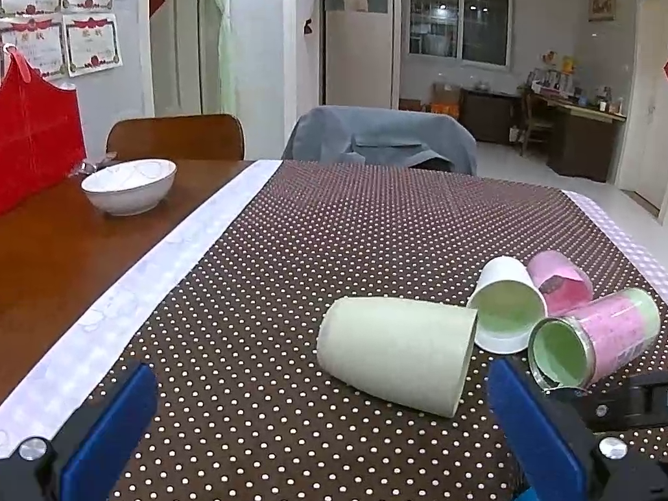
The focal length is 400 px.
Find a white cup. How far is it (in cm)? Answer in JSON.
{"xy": [406, 353], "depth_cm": 24.2}
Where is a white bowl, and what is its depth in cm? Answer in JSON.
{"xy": [139, 195], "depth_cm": 56.8}
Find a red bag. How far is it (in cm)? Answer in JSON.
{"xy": [24, 142], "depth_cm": 65.0}
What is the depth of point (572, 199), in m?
0.69
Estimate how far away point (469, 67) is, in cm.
441.0
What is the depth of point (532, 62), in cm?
415.9
